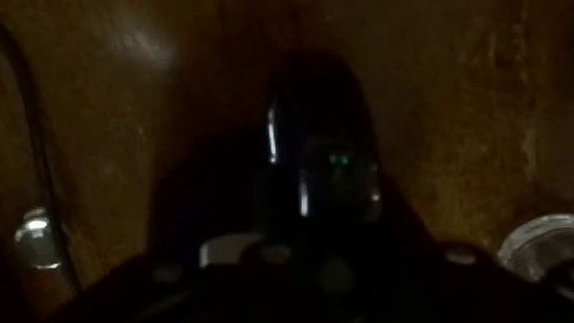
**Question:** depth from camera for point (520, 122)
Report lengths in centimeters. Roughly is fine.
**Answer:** roughly 24 cm

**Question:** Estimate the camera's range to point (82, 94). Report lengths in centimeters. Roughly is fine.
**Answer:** roughly 22 cm

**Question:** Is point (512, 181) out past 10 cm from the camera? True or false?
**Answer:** true

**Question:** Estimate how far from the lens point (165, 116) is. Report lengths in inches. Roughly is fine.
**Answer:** roughly 9 in

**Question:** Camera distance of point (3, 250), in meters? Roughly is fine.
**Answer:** roughly 0.24 m

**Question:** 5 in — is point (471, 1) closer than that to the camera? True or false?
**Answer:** false

